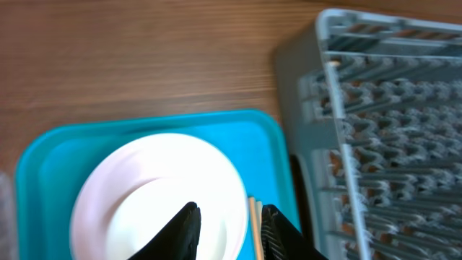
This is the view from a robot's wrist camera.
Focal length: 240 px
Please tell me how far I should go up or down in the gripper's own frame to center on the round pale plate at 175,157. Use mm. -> 73 mm down
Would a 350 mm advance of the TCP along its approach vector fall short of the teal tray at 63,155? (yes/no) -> no
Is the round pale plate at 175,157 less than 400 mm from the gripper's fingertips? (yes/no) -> yes
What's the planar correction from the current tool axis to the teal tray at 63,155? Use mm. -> 181 mm to the left and 62 mm down
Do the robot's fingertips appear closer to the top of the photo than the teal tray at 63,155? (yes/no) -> no
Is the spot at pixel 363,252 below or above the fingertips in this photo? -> below
